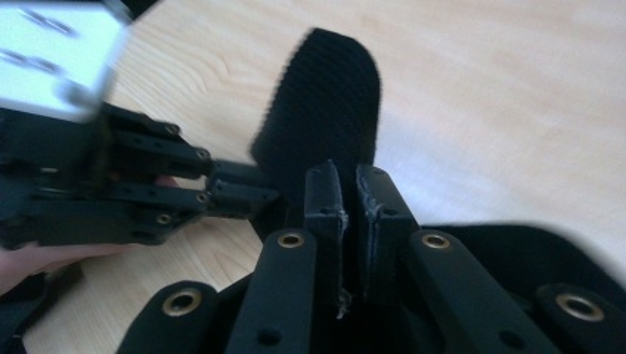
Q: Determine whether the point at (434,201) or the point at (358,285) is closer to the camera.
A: point at (358,285)
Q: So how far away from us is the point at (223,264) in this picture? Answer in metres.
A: 0.201
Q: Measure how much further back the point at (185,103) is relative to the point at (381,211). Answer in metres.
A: 0.209
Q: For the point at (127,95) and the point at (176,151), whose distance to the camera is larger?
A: point at (127,95)
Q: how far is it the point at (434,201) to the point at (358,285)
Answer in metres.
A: 0.115
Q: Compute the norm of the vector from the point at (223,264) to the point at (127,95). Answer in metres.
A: 0.222
